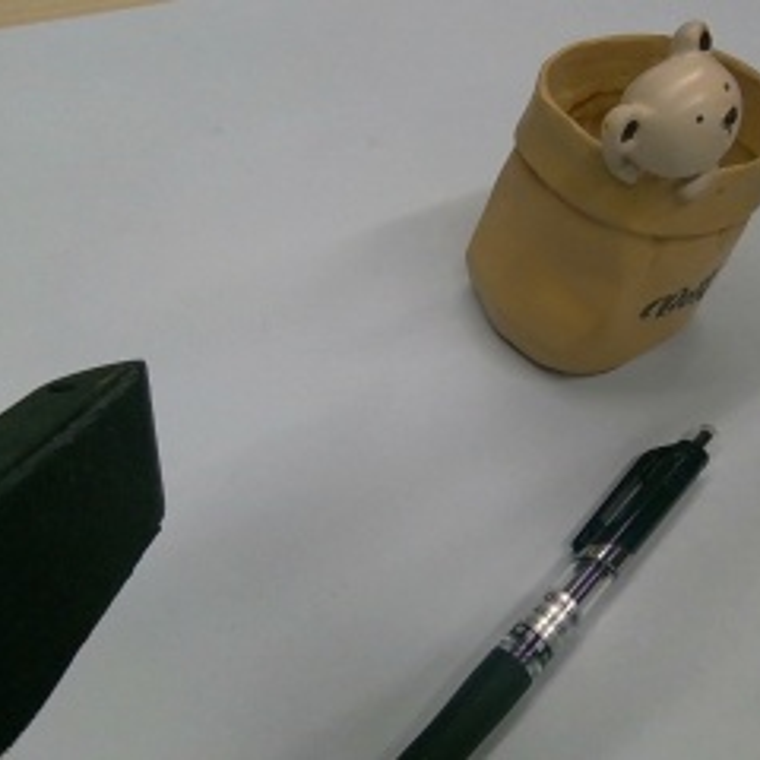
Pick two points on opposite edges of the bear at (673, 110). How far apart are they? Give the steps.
True size ≈ 2.6 cm
Edge pixels: (633, 79), (726, 151)
Size in pixels = √((726 - 633)² + (151 - 79)²) = 118 px
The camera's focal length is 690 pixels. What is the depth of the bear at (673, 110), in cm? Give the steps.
Depth = focal length × true size / size in pixels = 690 × 2.6 / 118 = 15.2 cm
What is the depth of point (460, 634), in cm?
16.9
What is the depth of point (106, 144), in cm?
26.6
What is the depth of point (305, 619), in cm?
16.7
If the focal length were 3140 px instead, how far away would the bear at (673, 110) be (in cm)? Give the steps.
Depth = focal length × true size / size in pixels = 3140 × 2.6 / 118 = 69.2 cm
